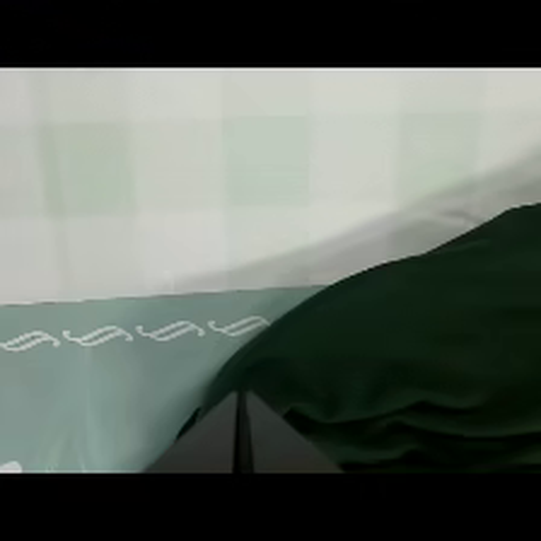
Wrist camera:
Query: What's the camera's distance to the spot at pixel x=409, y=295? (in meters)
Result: 0.255 m.
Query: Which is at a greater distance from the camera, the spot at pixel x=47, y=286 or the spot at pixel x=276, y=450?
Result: The spot at pixel x=47, y=286.
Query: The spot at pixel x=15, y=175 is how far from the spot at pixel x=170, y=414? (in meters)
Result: 0.144 m.
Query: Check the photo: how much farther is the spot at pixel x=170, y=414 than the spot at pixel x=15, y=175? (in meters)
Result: 0.050 m.
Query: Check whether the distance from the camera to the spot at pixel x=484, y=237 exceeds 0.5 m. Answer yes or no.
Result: No.
